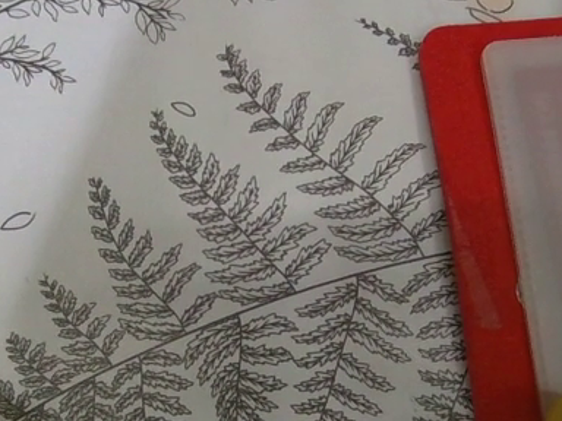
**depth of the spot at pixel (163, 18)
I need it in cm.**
11.8 cm

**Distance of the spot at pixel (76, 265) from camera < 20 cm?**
yes

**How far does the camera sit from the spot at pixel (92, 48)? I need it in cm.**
11.6 cm

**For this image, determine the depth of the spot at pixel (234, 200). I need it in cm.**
11.0 cm

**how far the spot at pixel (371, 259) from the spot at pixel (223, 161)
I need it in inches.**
1.3 in

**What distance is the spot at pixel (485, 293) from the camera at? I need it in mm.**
104 mm

